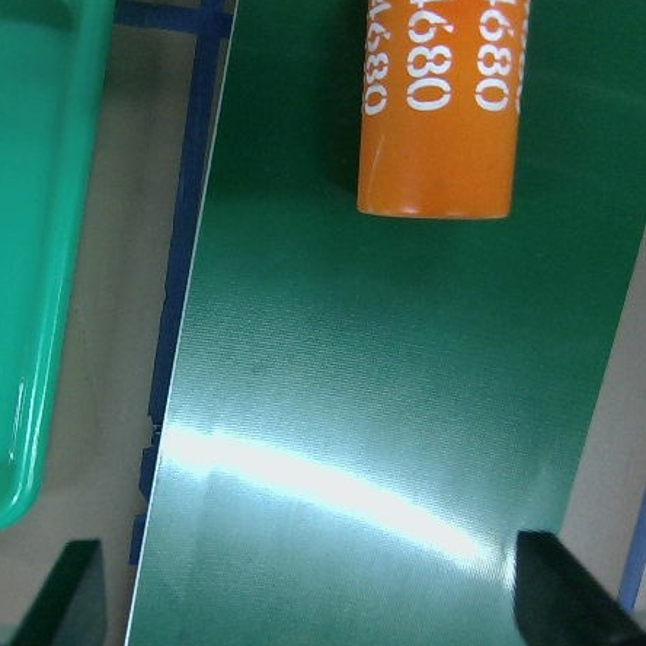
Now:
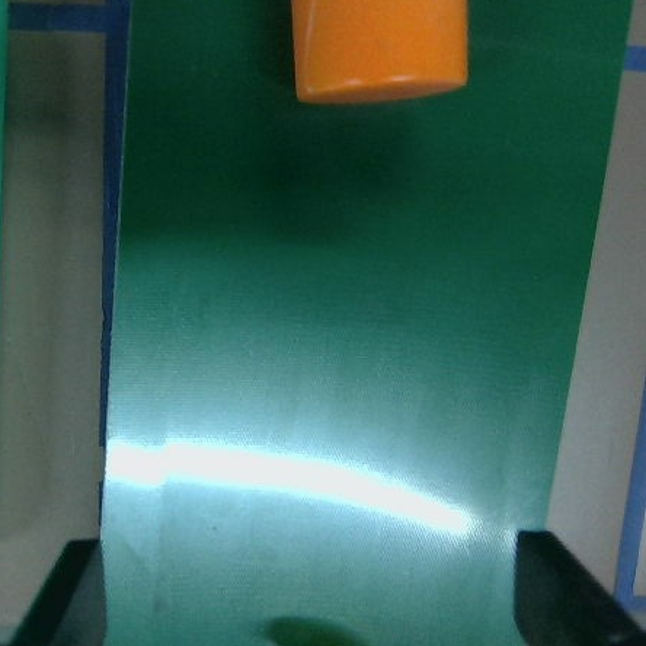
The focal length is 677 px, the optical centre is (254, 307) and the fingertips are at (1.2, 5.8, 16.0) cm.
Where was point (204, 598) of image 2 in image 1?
[234, 591]
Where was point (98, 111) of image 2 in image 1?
[182, 101]
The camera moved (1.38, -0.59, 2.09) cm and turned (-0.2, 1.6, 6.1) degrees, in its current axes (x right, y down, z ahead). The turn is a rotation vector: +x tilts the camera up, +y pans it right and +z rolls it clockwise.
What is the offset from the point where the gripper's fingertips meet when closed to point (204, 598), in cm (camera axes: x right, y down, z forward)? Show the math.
In image 1: (234, 591)
Lens distortion: small
Corrected for the turn = (234, 591) rotated by (0.2, -1.6, -6.1) degrees = (245, 590)
Shift in x = 245 − 204 = 41 px
Pixels from centre = 245 − 254 = -9 px
Depth = (focal length × move right − pixels from centre × move ahead) / shift = (677 × 1.38 − (-9) × 2.09) / 41 = (934.26 − (-18.81)) / 41 = 953.07 / 41 = 23.2 cm
Right of the camera = (x − centre x) × depth / focal length = (204 − 254) × 23.2 / 677 = -1.7 cm
Down from the camera = (y − centre y) × depth / focal length = (598 − 307) × 23.2 / 677 = 10.0 cm
From the fingertips = (right, down, depth) − fingertips = (-1.7, 10.0, 23.2) − (1.2, 5.8, 16.0) = (-2.9, 4.2, 7.2) cm
Between the fingers? no
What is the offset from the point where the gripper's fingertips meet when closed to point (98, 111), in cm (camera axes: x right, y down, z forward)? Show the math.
In image 1: (182, 101)
Lens distortion: small
Corrected for the turn = (182, 101) rotated by (0.2, -1.6, -6.1) degrees = (141, 108)
Shift in x = 141 − 98 = 43 px
Pixels from centre = 141 − 254 = -113 px
Depth = (focal length × move right − pixels from centre × move ahead) / shift = (677 × 1.38 − (-113) × 2.09) / 43 = (934.26 − (-236.17)) / 43 = 1170.43 / 43 = 27.2 cm
Right of the camera = (x − centre x) × depth / focal length = (98 − 254) × 27.2 / 677 = -6.3 cm
Down from the camera = (y − centre y) × depth / focal length = (111 − 307) × 27.2 / 677 = -7.9 cm
From the fingertips = (right, down, depth) − fingertips = (-6.3, -7.9, 27.2) − (1.2, 5.8, 16.0) = (-7.5, -13.7, 11.2) cm
Between the fingers? no
